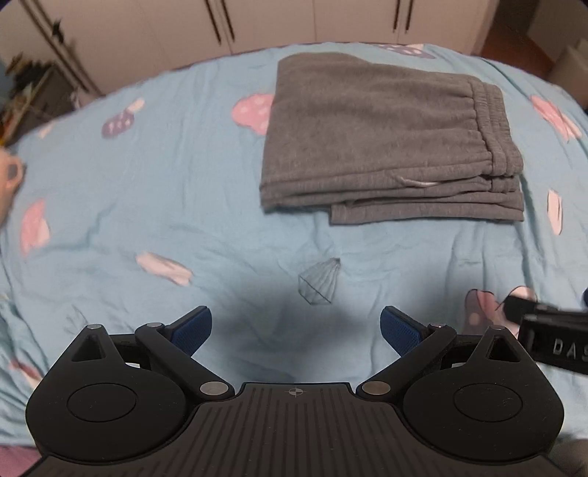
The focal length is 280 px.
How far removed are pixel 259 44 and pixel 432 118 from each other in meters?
1.125

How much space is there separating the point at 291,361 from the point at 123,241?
27.2 centimetres

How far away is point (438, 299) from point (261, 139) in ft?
0.973

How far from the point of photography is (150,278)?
303 mm

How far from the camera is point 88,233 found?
1.103 feet

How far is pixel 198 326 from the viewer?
0.120m

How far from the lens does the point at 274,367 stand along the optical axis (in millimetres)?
257

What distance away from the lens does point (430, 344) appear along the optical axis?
7.9cm

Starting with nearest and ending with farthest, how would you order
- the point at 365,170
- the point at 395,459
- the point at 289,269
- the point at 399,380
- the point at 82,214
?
the point at 395,459 → the point at 399,380 → the point at 365,170 → the point at 289,269 → the point at 82,214

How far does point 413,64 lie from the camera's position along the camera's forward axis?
0.396 metres

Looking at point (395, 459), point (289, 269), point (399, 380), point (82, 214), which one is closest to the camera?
point (395, 459)

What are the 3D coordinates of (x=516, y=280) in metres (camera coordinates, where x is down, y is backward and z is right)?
(0.047, -0.257, 0.271)

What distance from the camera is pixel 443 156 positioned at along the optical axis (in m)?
0.245

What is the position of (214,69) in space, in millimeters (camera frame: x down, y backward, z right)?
(-335, -437, -161)

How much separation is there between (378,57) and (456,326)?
461 millimetres

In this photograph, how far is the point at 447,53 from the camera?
41.1 cm

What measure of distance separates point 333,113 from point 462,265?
233 millimetres

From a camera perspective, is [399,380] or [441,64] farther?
[441,64]

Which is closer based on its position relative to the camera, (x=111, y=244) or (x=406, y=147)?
(x=406, y=147)

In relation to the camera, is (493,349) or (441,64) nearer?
(493,349)

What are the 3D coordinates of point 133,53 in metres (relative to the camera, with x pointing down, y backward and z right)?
(-0.913, -0.911, -0.793)

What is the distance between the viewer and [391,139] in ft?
0.877

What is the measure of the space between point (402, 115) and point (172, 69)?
1.304 metres
